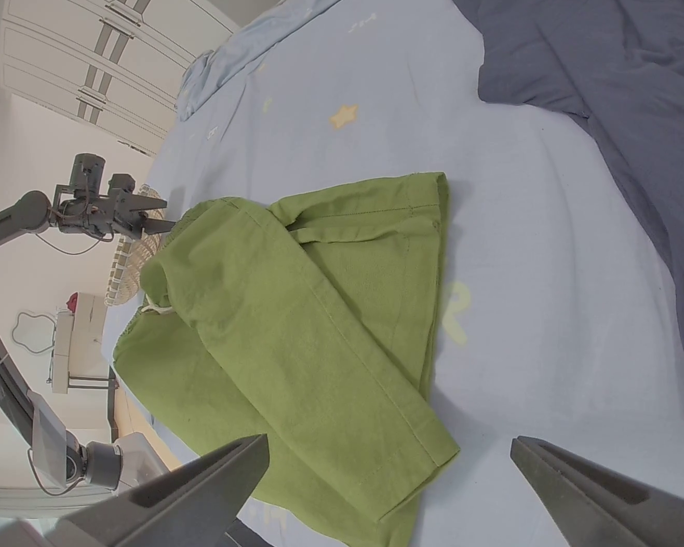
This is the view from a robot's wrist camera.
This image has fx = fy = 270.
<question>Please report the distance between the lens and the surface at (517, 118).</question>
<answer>15.2 centimetres.</answer>
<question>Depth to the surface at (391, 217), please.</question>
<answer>17.8 centimetres.</answer>
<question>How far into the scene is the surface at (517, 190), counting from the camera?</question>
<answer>13.9 centimetres.</answer>
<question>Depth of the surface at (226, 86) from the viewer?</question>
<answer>69.6 centimetres.</answer>
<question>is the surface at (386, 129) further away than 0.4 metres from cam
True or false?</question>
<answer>False.</answer>
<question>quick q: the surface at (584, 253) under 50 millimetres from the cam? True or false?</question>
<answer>False.</answer>
